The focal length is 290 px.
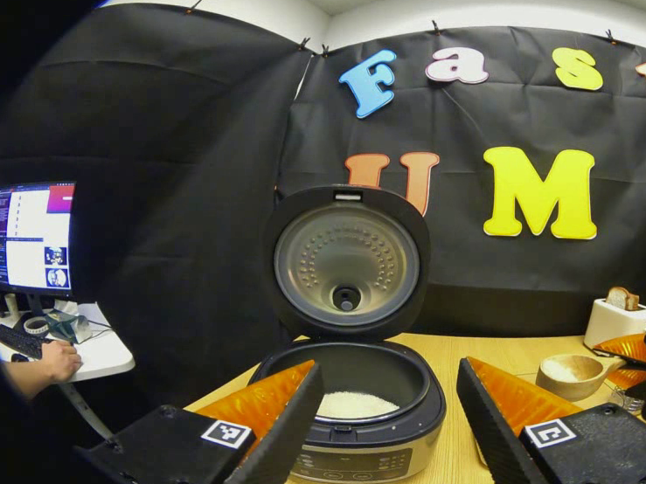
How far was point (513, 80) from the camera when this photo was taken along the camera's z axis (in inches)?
22.60

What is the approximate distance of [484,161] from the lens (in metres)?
0.65

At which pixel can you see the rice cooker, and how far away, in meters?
(355,420), 0.192 meters

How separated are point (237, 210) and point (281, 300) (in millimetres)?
644

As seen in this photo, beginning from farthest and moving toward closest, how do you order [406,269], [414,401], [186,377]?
1. [186,377]
2. [406,269]
3. [414,401]

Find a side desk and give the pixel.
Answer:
(93, 350)

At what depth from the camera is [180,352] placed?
31.13 inches

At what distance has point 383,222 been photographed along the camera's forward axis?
326 mm

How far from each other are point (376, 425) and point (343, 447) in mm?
39

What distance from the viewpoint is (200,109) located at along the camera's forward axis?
0.78 m

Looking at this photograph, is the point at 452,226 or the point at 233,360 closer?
the point at 452,226

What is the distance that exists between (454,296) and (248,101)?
3.383 ft

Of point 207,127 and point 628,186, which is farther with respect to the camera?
point 207,127

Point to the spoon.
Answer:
(572, 375)

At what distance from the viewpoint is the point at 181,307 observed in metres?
0.81

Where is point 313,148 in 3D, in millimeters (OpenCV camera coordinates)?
(-49, -382, 969)

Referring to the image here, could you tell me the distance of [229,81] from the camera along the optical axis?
0.82m

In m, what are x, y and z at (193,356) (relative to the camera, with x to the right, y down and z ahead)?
(-0.474, 0.425, 0.817)

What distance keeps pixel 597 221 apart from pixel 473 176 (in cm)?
38.7

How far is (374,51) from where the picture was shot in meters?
0.88
